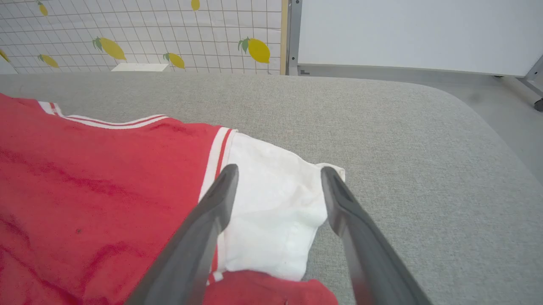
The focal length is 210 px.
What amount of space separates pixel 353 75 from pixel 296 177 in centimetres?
98.7

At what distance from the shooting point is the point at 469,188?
0.667ft

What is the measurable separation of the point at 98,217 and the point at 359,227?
18.1 centimetres

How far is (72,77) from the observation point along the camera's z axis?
0.337m

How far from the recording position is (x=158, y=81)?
0.324m

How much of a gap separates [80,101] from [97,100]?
0.022 m

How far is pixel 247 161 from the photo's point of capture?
0.646 feet

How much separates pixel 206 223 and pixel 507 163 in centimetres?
34.3

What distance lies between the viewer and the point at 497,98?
3.000 ft

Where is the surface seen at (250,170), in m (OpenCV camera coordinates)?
(-0.020, 0.017, 0.192)

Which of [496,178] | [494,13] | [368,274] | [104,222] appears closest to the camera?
[368,274]

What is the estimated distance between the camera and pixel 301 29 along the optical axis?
0.881 m

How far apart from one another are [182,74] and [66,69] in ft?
3.137

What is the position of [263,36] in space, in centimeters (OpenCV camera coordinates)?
(-3.3, -40.7, 73.6)

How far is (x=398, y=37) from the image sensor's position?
88.1 centimetres

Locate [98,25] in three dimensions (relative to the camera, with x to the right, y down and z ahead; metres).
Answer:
(-0.639, -0.465, 0.738)

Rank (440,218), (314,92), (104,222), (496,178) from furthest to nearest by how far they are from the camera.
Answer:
(314,92)
(496,178)
(440,218)
(104,222)

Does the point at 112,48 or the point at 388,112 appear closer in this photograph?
the point at 388,112

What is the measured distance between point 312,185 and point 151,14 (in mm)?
856

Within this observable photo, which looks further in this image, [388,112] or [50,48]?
[50,48]

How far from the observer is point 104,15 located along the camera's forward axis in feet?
2.335

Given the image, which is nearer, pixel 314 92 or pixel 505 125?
pixel 314 92

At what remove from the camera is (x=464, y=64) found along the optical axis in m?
0.938
